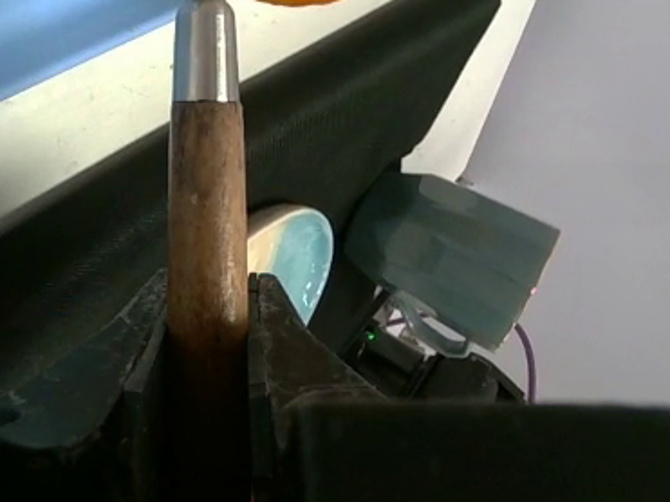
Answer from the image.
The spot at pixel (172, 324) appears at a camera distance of 10.3 centimetres.
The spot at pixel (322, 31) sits 28.1 centimetres from the camera.
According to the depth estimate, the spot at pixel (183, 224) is 10.2 centimetres from the camera.
